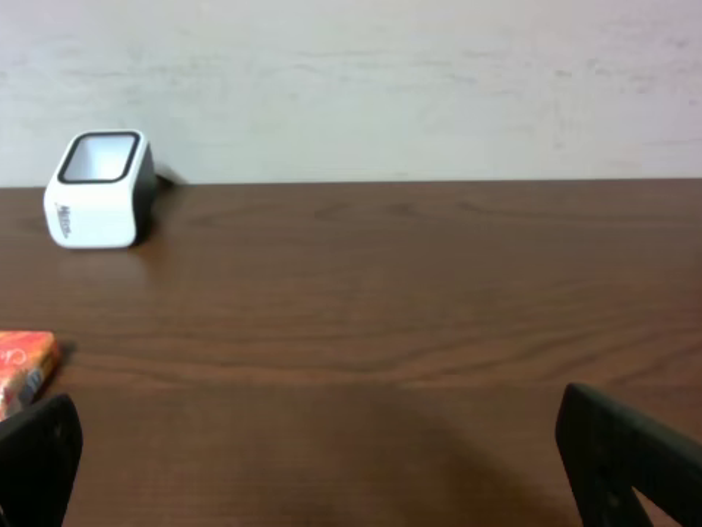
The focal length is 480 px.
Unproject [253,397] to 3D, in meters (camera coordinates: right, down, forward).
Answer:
(-0.064, 0.088, 0.309)

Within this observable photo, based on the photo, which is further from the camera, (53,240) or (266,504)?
(53,240)

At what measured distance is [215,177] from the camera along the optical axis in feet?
1.97

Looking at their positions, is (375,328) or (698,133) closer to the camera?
(375,328)

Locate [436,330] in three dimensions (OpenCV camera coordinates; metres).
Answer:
(0.065, 0.051, 0.371)

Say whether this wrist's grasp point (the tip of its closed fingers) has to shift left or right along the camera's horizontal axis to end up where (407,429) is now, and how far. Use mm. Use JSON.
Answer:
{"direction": "right", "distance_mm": 42}

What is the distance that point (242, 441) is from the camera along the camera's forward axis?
0.915 feet

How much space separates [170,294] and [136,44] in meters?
0.31

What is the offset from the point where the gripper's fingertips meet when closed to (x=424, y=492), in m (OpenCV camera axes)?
(0.048, 0.088, 0.163)

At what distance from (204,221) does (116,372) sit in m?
0.23

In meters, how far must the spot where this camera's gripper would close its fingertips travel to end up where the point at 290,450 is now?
0.20

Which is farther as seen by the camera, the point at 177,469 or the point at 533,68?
the point at 533,68

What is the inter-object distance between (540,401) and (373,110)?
1.255 ft

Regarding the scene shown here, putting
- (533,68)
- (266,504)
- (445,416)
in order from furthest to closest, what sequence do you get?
(533,68) → (445,416) → (266,504)

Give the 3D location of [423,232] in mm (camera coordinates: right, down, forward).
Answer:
(74, -33, 504)

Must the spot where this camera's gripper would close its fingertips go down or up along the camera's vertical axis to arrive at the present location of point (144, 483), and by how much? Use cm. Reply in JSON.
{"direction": "down", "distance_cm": 8.8}

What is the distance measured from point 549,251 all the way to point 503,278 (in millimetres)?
76

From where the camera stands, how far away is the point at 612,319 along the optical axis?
387 millimetres

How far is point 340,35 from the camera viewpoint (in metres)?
0.52

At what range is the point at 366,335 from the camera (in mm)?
363

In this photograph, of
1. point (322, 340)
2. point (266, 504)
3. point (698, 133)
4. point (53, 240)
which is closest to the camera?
point (266, 504)

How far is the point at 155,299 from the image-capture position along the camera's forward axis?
394mm

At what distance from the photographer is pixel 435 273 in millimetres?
439

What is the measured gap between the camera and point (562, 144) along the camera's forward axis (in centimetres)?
60.5

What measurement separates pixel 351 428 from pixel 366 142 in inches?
15.28

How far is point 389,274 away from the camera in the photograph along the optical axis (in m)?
0.43

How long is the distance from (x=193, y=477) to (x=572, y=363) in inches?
10.29
